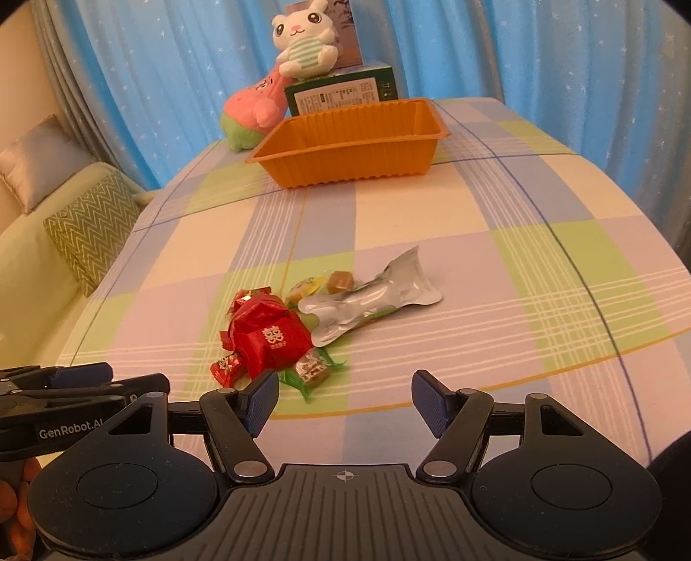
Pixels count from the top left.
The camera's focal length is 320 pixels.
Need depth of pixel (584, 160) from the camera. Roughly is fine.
Around 37 cm

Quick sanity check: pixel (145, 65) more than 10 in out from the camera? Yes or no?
Yes

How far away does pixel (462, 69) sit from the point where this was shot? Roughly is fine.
Around 67 cm

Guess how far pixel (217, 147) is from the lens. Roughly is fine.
Around 73 cm

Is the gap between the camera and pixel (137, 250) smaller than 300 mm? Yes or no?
No

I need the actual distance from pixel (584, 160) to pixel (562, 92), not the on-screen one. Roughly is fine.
Around 43 cm

